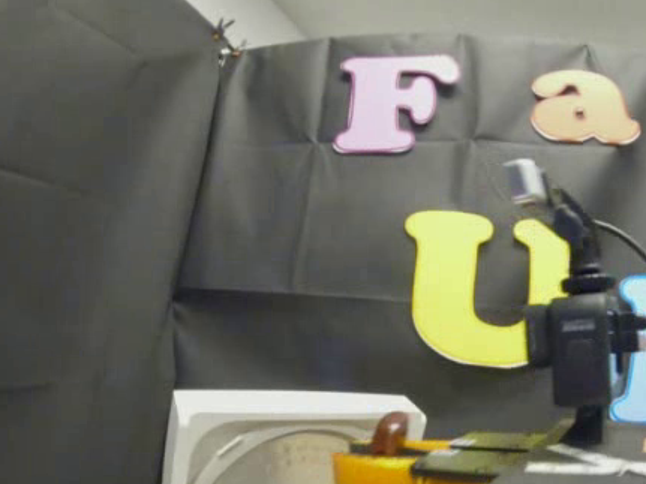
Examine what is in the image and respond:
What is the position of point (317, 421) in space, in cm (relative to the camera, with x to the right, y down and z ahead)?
(-0.4, 17.1, 37.6)

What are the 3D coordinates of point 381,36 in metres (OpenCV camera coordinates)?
(0.172, -0.692, 1.279)

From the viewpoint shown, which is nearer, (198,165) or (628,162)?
(628,162)

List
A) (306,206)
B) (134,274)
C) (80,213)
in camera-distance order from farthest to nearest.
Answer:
(306,206) > (134,274) > (80,213)

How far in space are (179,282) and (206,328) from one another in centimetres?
15.1

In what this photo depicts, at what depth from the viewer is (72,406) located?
729 millimetres

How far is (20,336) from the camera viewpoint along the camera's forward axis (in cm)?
66.7

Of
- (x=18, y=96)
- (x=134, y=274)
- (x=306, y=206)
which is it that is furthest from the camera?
(x=306, y=206)

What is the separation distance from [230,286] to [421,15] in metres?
2.209

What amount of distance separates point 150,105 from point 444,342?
0.881 m

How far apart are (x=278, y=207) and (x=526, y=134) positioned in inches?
24.13

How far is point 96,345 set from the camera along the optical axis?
0.812m

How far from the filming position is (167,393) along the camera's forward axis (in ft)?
3.134

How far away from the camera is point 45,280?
0.737 meters

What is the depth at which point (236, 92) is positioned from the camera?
1.292 metres

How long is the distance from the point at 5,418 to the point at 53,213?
0.417 meters

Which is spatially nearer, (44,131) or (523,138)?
(44,131)

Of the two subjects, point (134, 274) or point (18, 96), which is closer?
point (18, 96)

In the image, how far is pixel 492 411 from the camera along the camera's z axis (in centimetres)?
82.3

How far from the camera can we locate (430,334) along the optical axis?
0.903 metres

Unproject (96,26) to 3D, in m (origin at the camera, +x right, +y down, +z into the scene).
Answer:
(-0.474, -0.580, 0.885)

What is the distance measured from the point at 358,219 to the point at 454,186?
8.99 inches

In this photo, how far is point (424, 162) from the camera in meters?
1.069
